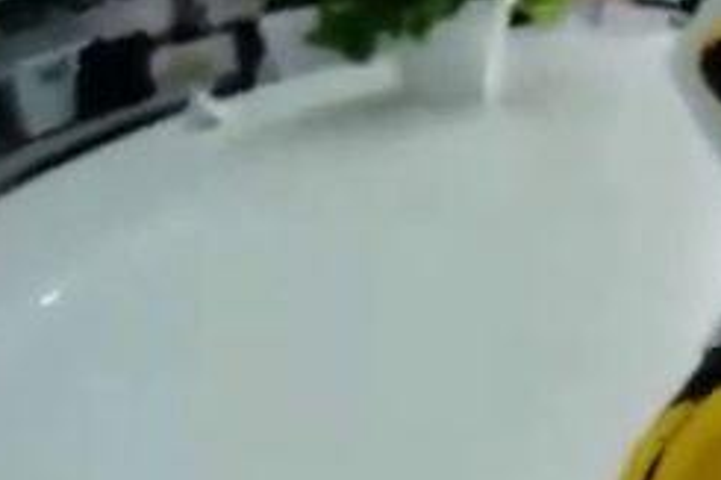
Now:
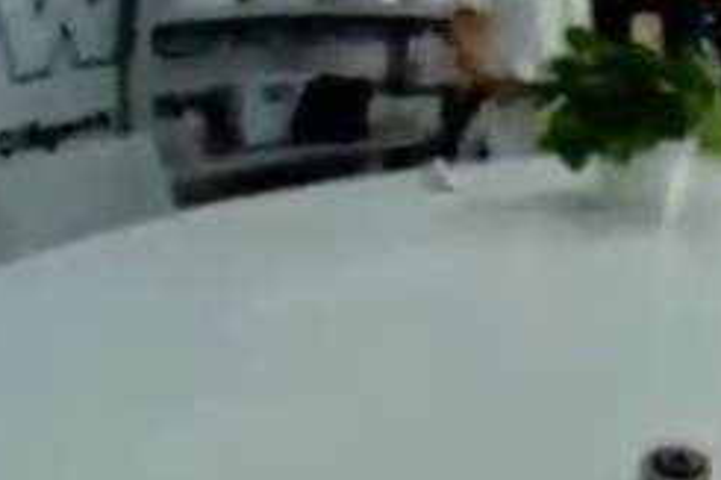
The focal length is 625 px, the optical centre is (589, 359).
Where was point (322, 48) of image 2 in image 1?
[98, 11]
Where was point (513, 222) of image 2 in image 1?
[286, 145]
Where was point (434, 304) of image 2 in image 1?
[145, 303]
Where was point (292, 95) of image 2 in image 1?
[69, 69]
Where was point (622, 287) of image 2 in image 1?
[431, 203]
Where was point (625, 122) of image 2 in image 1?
out of view
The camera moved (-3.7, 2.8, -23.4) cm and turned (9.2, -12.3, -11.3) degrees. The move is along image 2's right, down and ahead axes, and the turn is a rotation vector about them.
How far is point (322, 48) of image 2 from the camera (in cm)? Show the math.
In image 1: (98, 11)
Lens distortion: too large to triangulate
Depth by eye ≈ 239.0 cm
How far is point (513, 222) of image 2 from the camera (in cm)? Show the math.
In image 1: (286, 145)
Lens distortion: too large to triangulate
Depth by eye ≈ 90.2 cm
